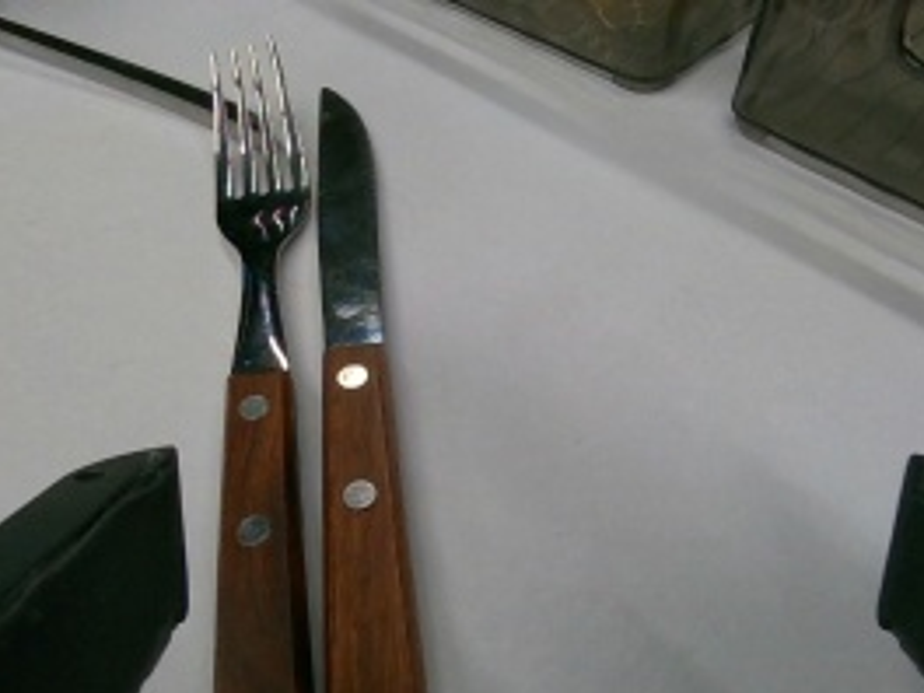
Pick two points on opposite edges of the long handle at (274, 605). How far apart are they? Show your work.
True size ~ 1.4 cm
Edges: (218, 605), (306, 605)
Apparent size = 306 - 218 = 88 px
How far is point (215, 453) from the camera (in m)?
0.151
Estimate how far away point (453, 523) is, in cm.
14.0
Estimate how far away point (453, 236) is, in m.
0.184
